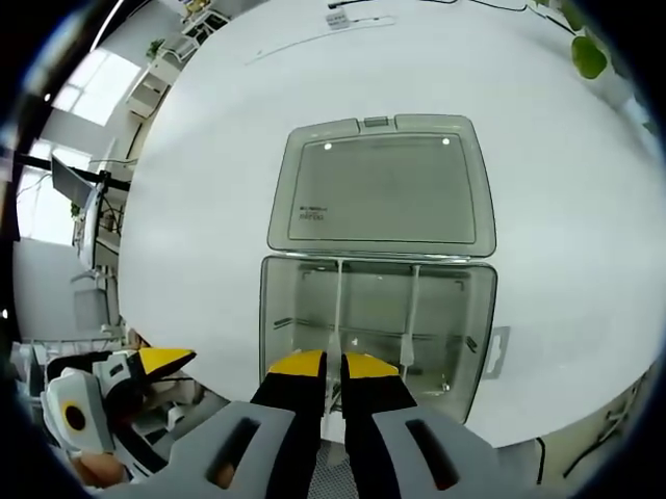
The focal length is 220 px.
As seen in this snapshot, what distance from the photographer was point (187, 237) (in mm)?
271

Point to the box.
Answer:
[479,313]

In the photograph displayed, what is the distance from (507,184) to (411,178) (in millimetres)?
96

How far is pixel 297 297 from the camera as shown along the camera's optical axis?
0.650 feet

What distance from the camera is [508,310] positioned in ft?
0.446

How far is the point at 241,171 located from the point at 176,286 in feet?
0.668

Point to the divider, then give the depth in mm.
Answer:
(336,306), 185 mm

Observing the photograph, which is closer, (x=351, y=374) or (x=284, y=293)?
(x=351, y=374)

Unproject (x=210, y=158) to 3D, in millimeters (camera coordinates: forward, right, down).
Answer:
(272, -186, -144)

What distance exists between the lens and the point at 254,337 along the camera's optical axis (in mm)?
214

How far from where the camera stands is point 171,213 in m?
0.299

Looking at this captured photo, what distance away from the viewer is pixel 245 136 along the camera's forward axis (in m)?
0.251

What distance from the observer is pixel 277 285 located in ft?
0.565

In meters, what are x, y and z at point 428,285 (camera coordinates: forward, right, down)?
(0.161, 0.074, 0.025)

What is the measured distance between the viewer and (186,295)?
26.3 cm

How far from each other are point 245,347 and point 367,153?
9.22 inches

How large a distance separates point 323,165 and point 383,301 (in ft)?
0.407

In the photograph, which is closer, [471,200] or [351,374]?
[351,374]

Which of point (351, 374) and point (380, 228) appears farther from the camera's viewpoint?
point (380, 228)
